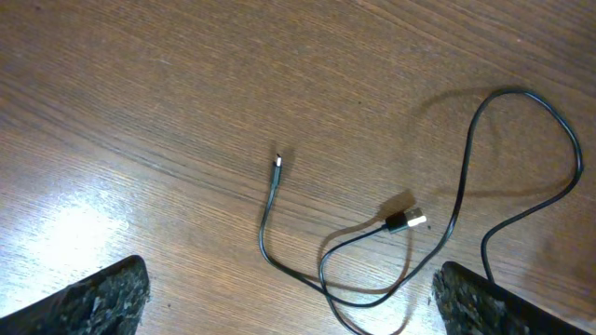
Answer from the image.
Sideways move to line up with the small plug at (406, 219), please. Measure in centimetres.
Right by 8.7 centimetres

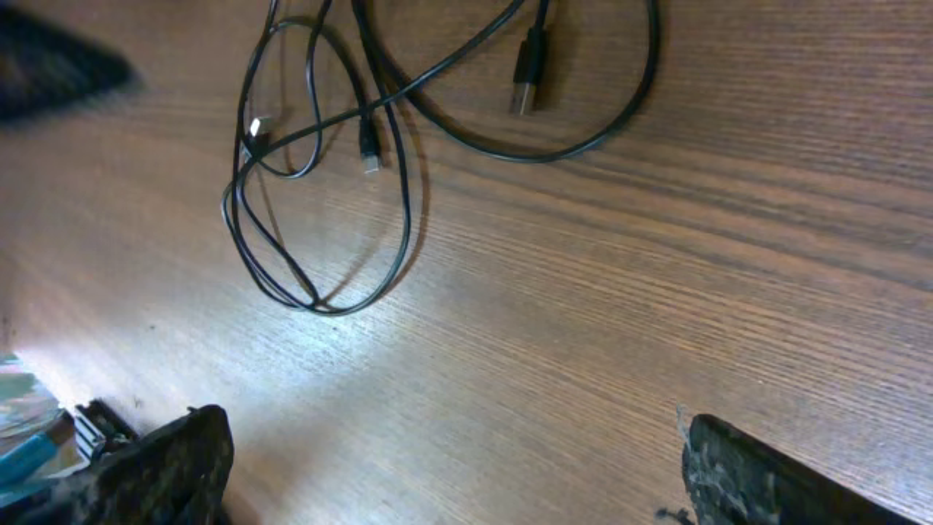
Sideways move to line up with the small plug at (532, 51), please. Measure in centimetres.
Right by 2.8 centimetres

